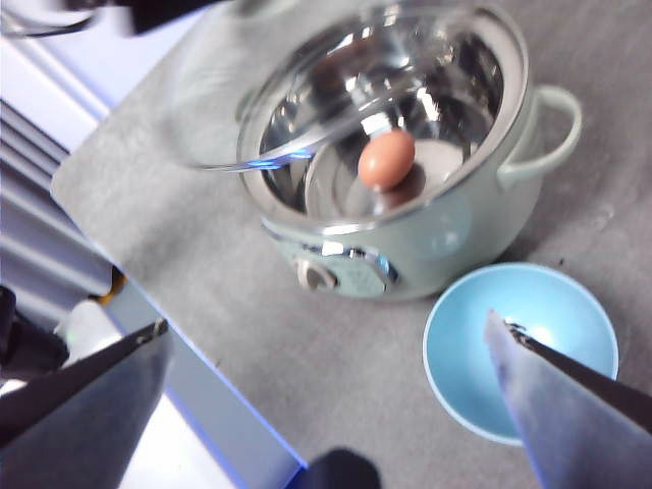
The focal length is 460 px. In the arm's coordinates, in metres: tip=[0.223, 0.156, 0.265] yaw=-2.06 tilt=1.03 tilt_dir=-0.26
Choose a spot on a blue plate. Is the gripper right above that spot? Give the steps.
Blue plate: at (540, 300)
Where the gripper would land: (457, 477)
Gap right in the image ≈ 0.081 m
Gap up in the image ≈ 0.108 m
Image right, in the arm's axes = (cos(yaw), sin(yaw)) = (cos(-2.06), sin(-2.06)) = (-0.470, -0.883)
Image up, in the arm's axes = (-sin(yaw), cos(yaw)) = (0.883, -0.470)
Move = gap right · image right + gap up · image up = 0.081 · (-0.470, -0.883) + 0.108 · (0.883, -0.470) = (0.057, -0.122) m
Target = tip + move = (0.223, 0.156) + (0.057, -0.122) = (0.280, 0.034) m
Distance to move = √(0.057² + (-0.122)²) = 0.135 m
Lined up (within 0.02 m)? 0.135 ≥ 0.02, so no
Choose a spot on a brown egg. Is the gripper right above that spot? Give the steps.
Brown egg: at (385, 162)
Where the gripper would land: (457, 477)
Gap right in the image ≈ -0.014 m
Gap up in the image ≈ 0.228 m
Image right, in the arm's axes = (cos(yaw), sin(yaw)) = (cos(-2.06), sin(-2.06)) = (-0.470, -0.883)
Image up, in the arm's axes = (-sin(yaw), cos(yaw)) = (0.883, -0.470)
Move = gap right · image right + gap up · image up = -0.014 · (-0.470, -0.883) + 0.228 · (0.883, -0.470) = (0.208, -0.095) m
Target = tip + move = (0.223, 0.156) + (0.208, -0.095) = (0.431, 0.061) m
Distance to move = √(0.208² + (-0.095)²) = 0.229 m
Lined up (within 0.02 m)? 0.229 ≥ 0.02, so no
